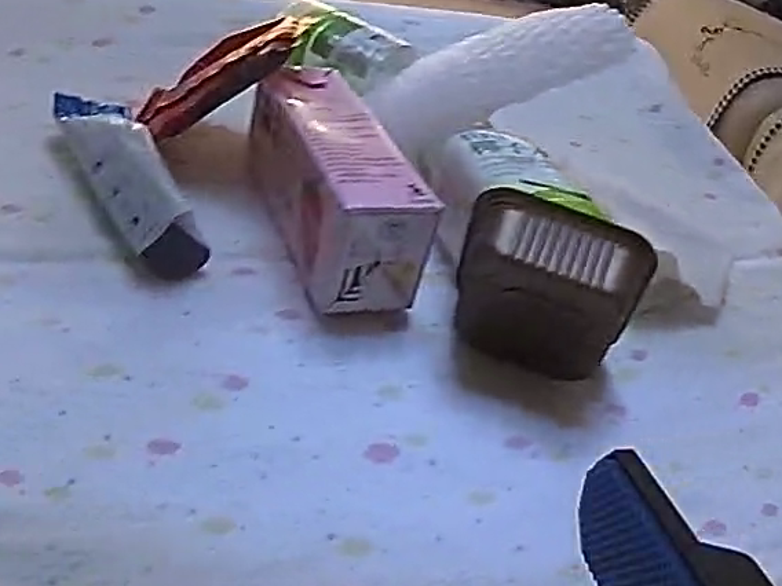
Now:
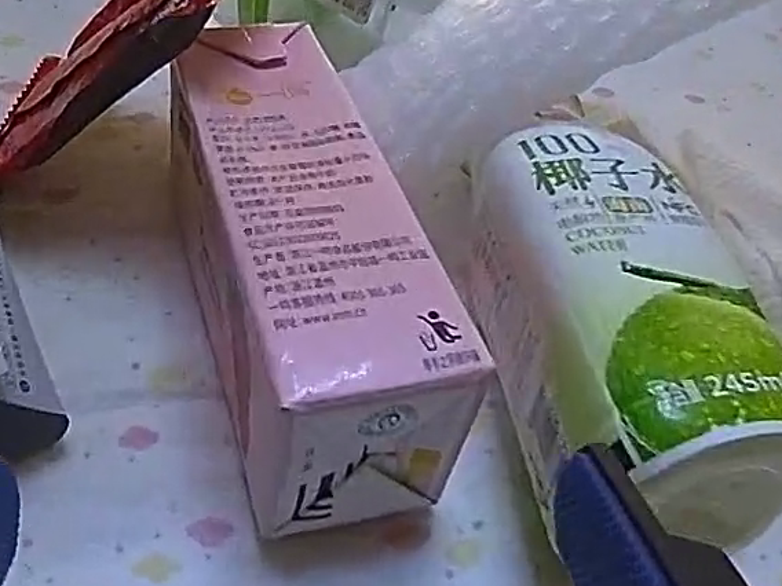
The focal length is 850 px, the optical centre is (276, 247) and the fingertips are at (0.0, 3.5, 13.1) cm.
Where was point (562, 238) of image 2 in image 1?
[479, 169]
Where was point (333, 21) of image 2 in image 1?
[346, 74]
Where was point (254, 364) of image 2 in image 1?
[324, 206]
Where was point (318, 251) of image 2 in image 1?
[354, 159]
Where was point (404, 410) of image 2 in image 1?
[400, 223]
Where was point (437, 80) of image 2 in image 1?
[409, 104]
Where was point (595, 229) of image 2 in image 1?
[497, 166]
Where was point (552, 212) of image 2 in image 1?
[479, 161]
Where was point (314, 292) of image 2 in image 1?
[354, 172]
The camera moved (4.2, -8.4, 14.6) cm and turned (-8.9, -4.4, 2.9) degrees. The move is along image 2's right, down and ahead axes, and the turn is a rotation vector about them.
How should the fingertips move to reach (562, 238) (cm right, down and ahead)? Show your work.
Same point in image 1: (479, 169)
Lens distortion: small
Without the rotation = (479, 169) rotated by (8.9, 4.4, -2.9) degrees = (548, 17)
Shift in y = 17 - 238 = -221 px
Pixels from centre = 17 - 247 = -230 px
Depth = (focal length * move down - pixels from centre * move ahead) / shift = (850 * (-8.4) - (-230) * 14.6) / (-221) = (-7140 - (-3358)) / (-221) = -3782 / (-221) = 17.1 cm
Right of the camera: about 6.0 cm
Down from the camera: about -0.2 cm
Offset = (right, down, depth) - fingertips = (6.0, -0.2, 17.1) - (0.0, 3.5, 13.1) = (6.0, -3.7, 4.0) cm
Would closing now pinch that exact spot? no
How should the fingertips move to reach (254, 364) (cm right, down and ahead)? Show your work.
Same point in image 1: (324, 206)
Lens distortion: small
Without the rotation = (324, 206) rotated by (8.9, 4.4, -2.9) degrees = (386, 67)
Shift in y = 67 - 364 = -297 px
Pixels from centre = 67 - 247 = -180 px
Depth = (focal length * move down - pixels from centre * move ahead) / shift = (850 * (-8.4) - (-180) * 14.6) / (-297) = (-7140 - (-2628)) / (-297) = -4512 / (-297) = 15.2 cm
Right of the camera = (x - centre x) * depth / focal length = (254 - 276) * 15.2 / 850 = -0.4 cm
Down from the camera = (y - centre y) * depth / focal length = (364 - 247) * 15.2 / 850 = 2.1 cm
Offset = (right, down, depth) - fingertips = (-0.4, 2.1, 15.2) - (0.0, 3.5, 13.1) = (-0.4, -1.4, 2.1) cm
Would closing now pinch that exact spot? no
